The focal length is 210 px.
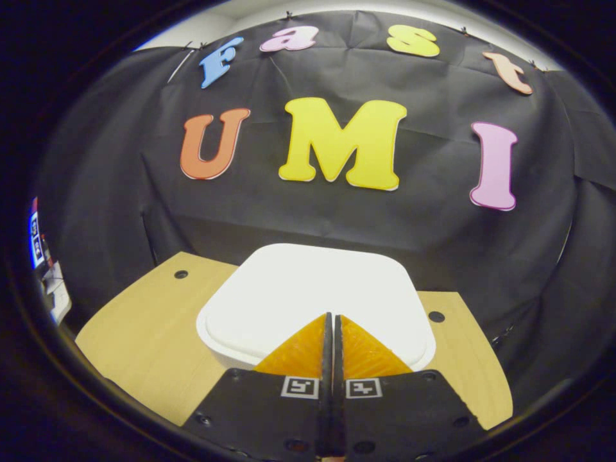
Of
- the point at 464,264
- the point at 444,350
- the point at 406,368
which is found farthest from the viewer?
the point at 464,264

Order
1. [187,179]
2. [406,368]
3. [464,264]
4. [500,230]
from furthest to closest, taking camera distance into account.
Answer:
[187,179] → [464,264] → [500,230] → [406,368]

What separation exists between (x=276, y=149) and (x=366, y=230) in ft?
1.216

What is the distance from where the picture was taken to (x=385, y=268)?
0.267m

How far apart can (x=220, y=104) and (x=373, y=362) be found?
0.830 m

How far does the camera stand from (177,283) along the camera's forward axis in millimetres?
557

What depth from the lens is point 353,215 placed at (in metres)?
0.548

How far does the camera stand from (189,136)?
23.42 inches

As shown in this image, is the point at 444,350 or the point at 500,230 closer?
the point at 444,350

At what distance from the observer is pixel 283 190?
1.906 ft

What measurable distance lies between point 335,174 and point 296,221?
0.619 ft

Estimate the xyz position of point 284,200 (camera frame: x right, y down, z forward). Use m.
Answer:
(-0.069, -0.100, 0.588)

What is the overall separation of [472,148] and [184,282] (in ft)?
3.247

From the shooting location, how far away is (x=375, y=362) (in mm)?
77

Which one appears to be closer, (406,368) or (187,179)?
(406,368)

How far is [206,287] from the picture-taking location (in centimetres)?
56.7

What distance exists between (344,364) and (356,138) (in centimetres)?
55.0

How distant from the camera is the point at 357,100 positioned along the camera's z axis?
450 mm

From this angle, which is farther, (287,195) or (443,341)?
(287,195)

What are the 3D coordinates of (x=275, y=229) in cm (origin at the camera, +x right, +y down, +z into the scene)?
(-9.9, -0.6, 61.9)

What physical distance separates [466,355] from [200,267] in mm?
886

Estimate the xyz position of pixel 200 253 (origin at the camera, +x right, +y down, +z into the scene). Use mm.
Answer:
(-438, 95, 739)

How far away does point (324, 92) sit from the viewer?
1.529ft
